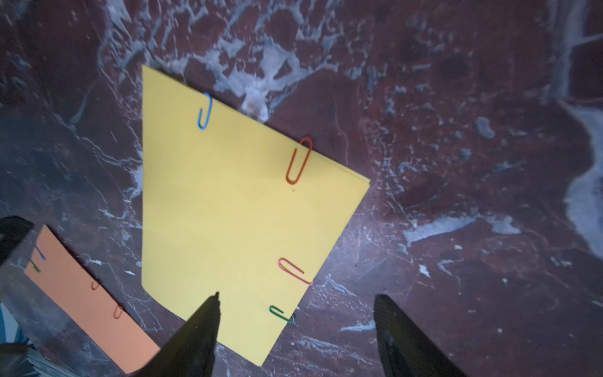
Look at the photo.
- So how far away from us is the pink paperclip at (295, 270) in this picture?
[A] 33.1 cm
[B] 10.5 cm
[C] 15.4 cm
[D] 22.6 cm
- [C] 15.4 cm
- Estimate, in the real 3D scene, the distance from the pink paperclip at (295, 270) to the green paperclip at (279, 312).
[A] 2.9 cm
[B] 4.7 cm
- [B] 4.7 cm
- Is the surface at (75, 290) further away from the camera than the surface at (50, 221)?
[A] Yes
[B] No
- [A] Yes
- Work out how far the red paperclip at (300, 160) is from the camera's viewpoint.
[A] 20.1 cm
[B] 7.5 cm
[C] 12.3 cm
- [C] 12.3 cm
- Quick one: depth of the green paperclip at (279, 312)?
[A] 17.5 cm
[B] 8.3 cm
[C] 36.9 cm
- [A] 17.5 cm
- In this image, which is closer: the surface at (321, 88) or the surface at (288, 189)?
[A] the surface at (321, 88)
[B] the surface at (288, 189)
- [A] the surface at (321, 88)
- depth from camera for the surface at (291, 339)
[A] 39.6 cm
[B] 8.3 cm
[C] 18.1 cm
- [C] 18.1 cm
